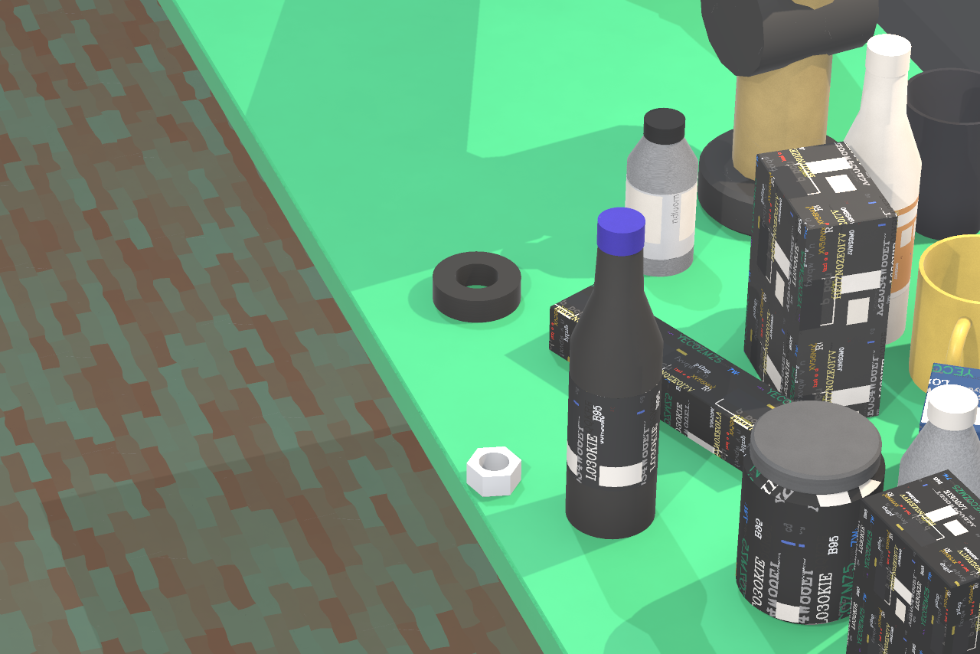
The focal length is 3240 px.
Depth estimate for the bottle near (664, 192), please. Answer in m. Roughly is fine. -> 2.3 metres.
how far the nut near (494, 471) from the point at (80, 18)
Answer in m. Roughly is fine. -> 2.3 metres.
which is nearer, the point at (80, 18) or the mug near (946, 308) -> The mug near (946, 308).
